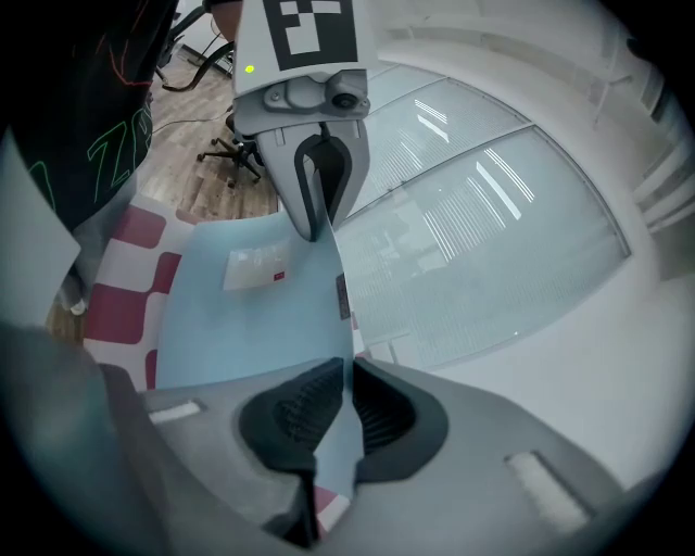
**Tell me how far it is between pixel column 327, row 317 and pixel column 477, row 370. Give it in cm. Tell me briefly.**
Roughly 91.2 centimetres in a straight line.

**Estimate the distance that separates pixel column 386, row 210 and pixel column 359, row 268. Give it in cm. Tell me briefly.**
I get 43.4 centimetres.

**what is distance of pixel column 308, row 237 to the camera
Give it in cm. Tell me briefly.**
Estimated at 14.8 centimetres.

